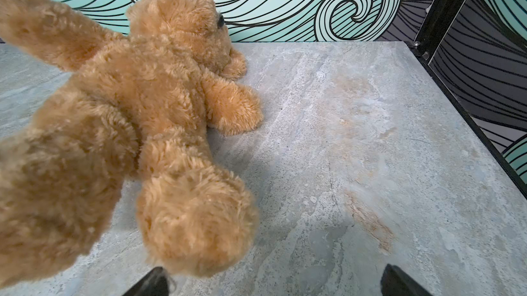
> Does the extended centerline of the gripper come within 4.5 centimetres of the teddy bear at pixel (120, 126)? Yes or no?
no
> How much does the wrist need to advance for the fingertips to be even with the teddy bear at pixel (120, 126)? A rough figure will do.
roughly 0.08 metres
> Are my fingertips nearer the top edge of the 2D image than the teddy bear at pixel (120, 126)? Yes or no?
no
